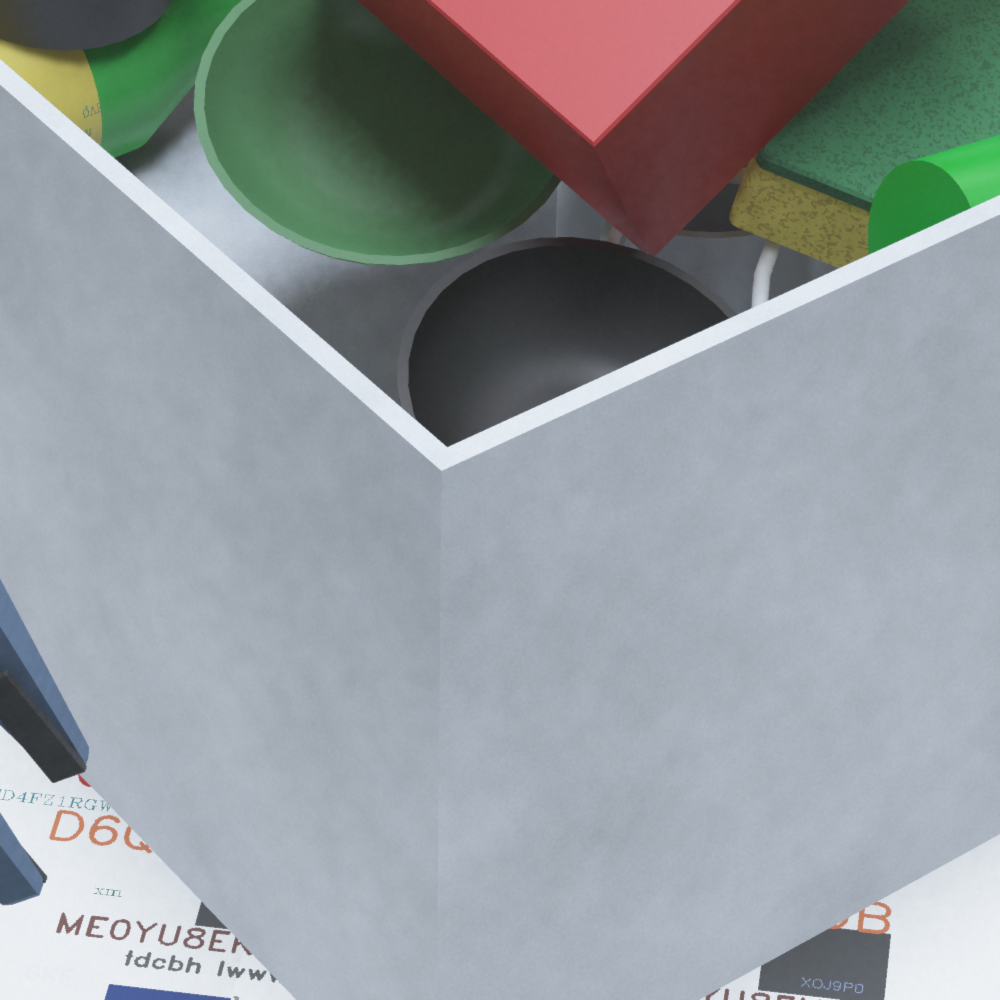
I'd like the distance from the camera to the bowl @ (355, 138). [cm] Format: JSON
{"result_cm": 125.0}
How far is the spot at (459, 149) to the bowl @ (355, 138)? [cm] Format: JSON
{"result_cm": 3.1}
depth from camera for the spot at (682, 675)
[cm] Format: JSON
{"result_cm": 102.8}
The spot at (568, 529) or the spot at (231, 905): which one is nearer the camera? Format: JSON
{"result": "spot at (568, 529)"}
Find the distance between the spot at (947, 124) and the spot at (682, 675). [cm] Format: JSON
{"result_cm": 25.7}
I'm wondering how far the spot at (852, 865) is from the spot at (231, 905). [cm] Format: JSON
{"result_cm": 16.4}
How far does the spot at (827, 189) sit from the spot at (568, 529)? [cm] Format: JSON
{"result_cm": 26.0}
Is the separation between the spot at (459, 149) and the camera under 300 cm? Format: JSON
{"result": true}
